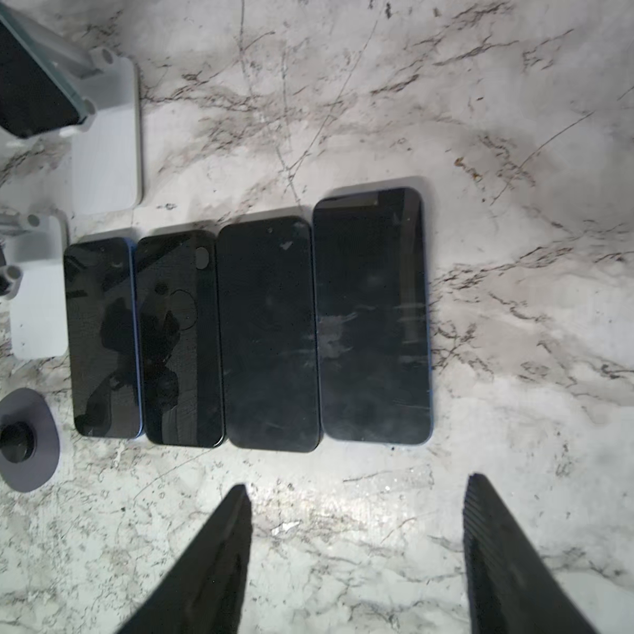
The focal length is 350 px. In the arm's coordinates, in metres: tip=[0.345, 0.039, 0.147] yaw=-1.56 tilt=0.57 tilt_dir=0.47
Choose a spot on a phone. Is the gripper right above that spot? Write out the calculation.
Phone: pixel (98, 262)
Spot straight below the gripper: (389, 401)
Error right in the image ≈ -0.228 m
Error up in the image ≈ 0.088 m
Image right, in the arm's axes = (cos(yaw), sin(yaw)) = (cos(-1.56), sin(-1.56)) = (0.011, -1.000)
Image up, in the arm's axes = (-sin(yaw), cos(yaw)) = (1.000, 0.011)
Move = error right * image right + error up * image up = -0.228 * (0.011, -1.000) + 0.088 * (1.000, 0.011) = (0.085, 0.229) m
New position = tip + move = (0.345, 0.039) + (0.085, 0.229) = (0.430, 0.268) m
Distance to move = sqrt(0.085^2 + 0.229^2) = 0.244 m
Lined up (within 0.02 m)? 0.244 >= 0.02, so no
